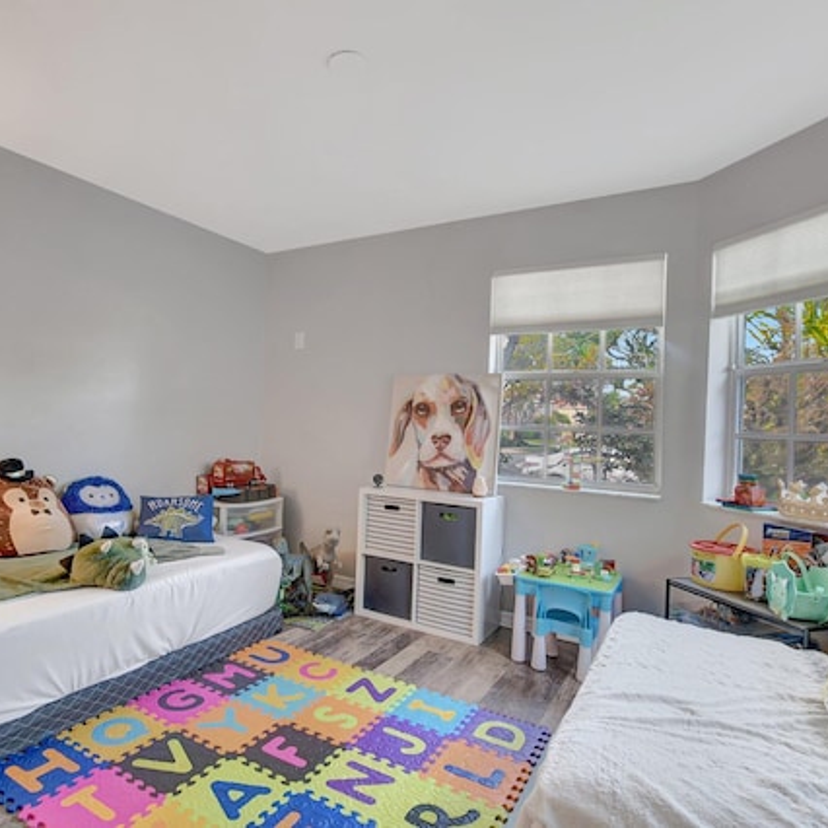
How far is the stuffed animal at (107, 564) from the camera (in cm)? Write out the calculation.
Opposite edges: (62, 568), (154, 559)
True span: about 39.4 cm
Span in pixels = sqrt((154 - 62)^2 + (568 - 559)^2) = 92 px
Focal length: about 570 px
Distance from the camera = focal length * true span / span in pixels = 570 * 39.4 / 92 = 244.1 cm
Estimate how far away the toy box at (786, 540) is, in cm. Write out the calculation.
Opposite edges: (761, 538), (812, 542)
True span: about 21.9 cm
Span in pixels = sqrt((812 - 761)^2 + (542 - 538)^2) = 51 px
Distance from the camera = focal length * true span / span in pixels = 570 * 21.9 / 51 = 244.8 cm
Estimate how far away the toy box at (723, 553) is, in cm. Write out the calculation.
Opposite edges: (735, 522), (735, 593)
True span: about 31.4 cm
Span in pixels = 593 - 522 = 71 px
Distance from the camera = focal length * true span / span in pixels = 570 * 31.4 / 71 = 252.1 cm
